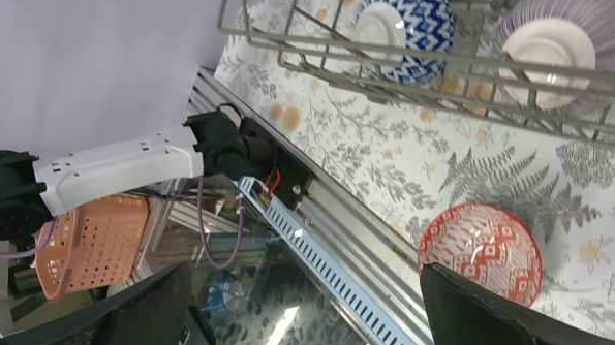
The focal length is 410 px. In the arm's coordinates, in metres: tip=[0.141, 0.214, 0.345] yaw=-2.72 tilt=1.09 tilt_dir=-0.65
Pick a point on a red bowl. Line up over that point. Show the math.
Red bowl: pixel (477, 240)
Where the gripper would land: (544, 221)
Offset right in the image ~ -0.049 m
Offset up in the image ~ -0.019 m
Image right, in the arm's axes = (cos(yaw), sin(yaw)) = (cos(-2.72), sin(-2.72)) = (-0.912, -0.409)
Image up, in the arm's axes = (-sin(yaw), cos(yaw)) = (0.409, -0.912)
Move = offset right * image right + offset up * image up = -0.049 * (-0.912, -0.409) + (-0.019) * (0.409, -0.912) = (0.037, 0.037) m
Goal = tip + move = (0.141, 0.214) + (0.037, 0.037) = (0.178, 0.251) m
Length of the move = sqrt(0.037**2 + 0.037**2) = 0.052 m
Lined up to begin with (within 0.02 m)? 0.052 >= 0.02, so no
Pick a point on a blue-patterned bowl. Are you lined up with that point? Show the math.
Blue-patterned bowl: pixel (405, 12)
Where the gripper would land: (544, 221)
Offset right in the image ~ -0.087 m
Offset up in the image ~ 0.198 m
Image right, in the arm's axes = (cos(yaw), sin(yaw)) = (cos(-2.72), sin(-2.72)) = (-0.912, -0.409)
Image up, in the arm's axes = (-sin(yaw), cos(yaw)) = (0.409, -0.912)
Move = offset right * image right + offset up * image up = -0.087 * (-0.912, -0.409) + 0.198 * (0.409, -0.912) = (0.160, -0.145) m
Goal = tip + move = (0.141, 0.214) + (0.160, -0.145) = (0.301, 0.069) m
Length of the move = sqrt(0.160**2 + (-0.145)**2) = 0.216 m
Lined up (within 0.02 m)? 0.216 >= 0.02, so no
